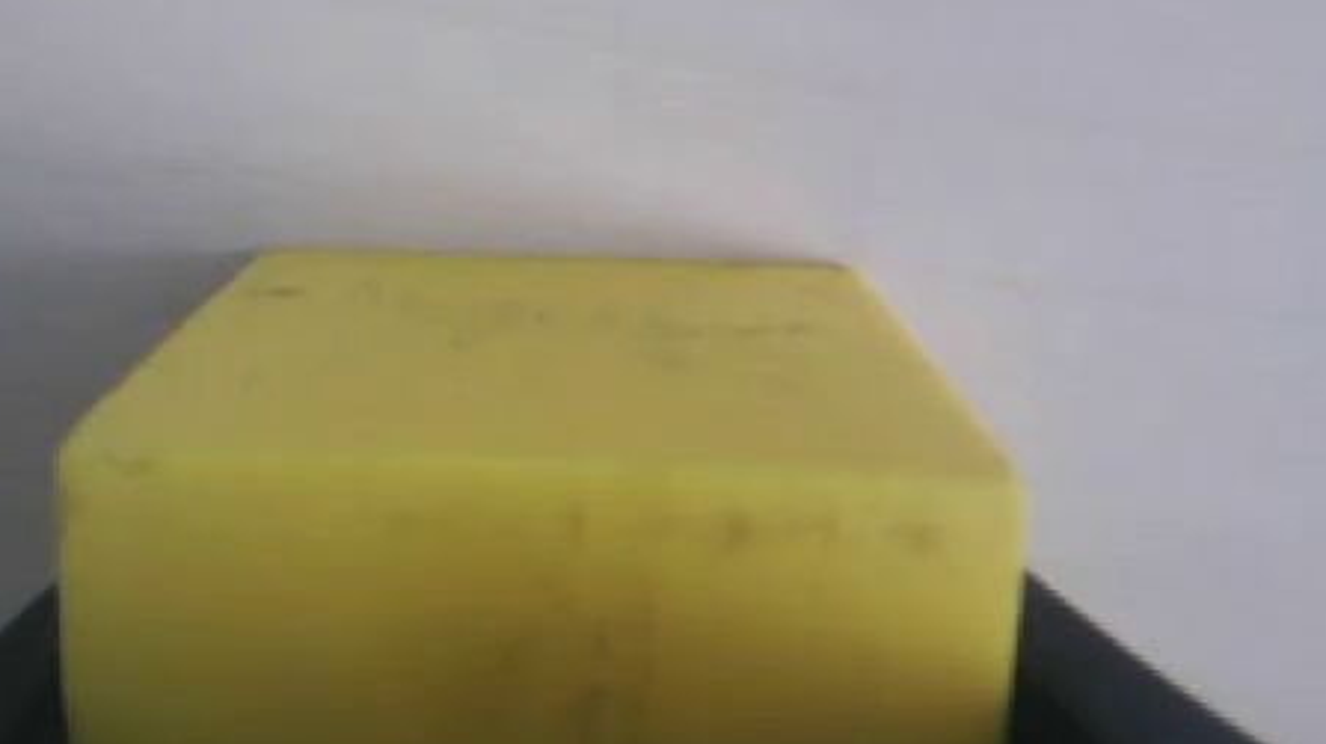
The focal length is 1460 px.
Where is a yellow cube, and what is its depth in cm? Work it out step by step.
Position in the image: (541, 618)
Endpoints: (66, 634), (1016, 634)
Size in pixels = 1016 − 66 = 950 px
Real size ≈ 5.6 cm
Depth = focal length × real size ÷ size in pixels = 1460 × 5.6 ÷ 950 = 8.6 cm
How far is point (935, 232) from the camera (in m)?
0.148
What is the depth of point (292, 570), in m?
0.087
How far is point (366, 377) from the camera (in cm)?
10.3
